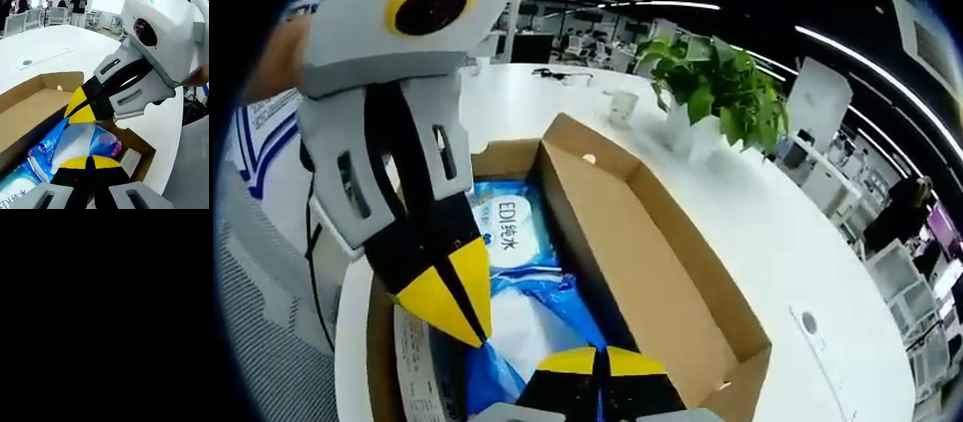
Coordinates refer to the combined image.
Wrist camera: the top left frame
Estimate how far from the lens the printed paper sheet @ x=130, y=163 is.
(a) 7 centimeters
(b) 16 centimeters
b
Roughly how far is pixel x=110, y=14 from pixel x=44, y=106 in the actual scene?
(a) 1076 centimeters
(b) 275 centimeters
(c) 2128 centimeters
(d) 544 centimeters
d
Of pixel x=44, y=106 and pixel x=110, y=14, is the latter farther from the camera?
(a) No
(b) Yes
b
